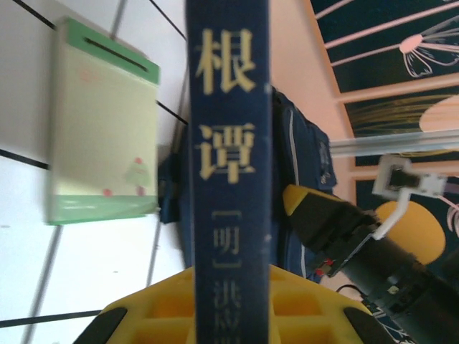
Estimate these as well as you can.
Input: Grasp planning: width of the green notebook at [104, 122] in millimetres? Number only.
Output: 89
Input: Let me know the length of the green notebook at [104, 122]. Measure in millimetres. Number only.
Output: 145
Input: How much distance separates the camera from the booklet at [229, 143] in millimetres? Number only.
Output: 50
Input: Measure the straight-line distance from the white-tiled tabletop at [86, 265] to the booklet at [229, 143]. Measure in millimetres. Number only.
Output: 216
